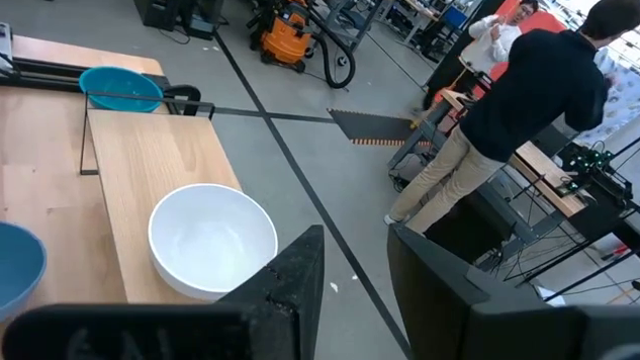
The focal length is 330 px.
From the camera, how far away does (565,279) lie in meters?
2.80

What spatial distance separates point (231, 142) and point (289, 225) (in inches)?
28.28

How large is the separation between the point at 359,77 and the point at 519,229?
2.85 meters

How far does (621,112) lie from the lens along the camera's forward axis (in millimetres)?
3690

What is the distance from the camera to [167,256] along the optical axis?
402 mm

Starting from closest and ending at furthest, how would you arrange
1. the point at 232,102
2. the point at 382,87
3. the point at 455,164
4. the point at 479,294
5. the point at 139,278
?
1. the point at 479,294
2. the point at 139,278
3. the point at 455,164
4. the point at 232,102
5. the point at 382,87

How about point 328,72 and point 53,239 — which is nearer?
point 53,239

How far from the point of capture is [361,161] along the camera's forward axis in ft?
9.29

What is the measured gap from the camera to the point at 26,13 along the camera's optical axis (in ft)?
7.02

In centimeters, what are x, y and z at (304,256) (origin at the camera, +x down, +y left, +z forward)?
(1.8, 0.4, 7.9)

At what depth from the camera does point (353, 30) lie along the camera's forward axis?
4384mm

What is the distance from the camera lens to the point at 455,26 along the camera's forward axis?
5.88 metres

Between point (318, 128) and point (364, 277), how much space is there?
1.42m

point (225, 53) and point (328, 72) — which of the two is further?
point (328, 72)

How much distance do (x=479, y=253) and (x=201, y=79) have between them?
2.41 metres

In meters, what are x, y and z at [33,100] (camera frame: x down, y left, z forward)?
(-0.158, 0.569, 0.651)

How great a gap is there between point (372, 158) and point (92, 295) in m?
2.65

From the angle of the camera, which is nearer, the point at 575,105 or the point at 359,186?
the point at 575,105

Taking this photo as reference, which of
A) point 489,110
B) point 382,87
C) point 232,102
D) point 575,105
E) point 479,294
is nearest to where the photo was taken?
point 479,294

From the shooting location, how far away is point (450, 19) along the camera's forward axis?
19.270ft

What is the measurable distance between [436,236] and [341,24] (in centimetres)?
297.5

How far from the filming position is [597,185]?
2228 millimetres

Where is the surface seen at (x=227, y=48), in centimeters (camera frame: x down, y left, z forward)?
(-126.4, 88.1, 312.8)
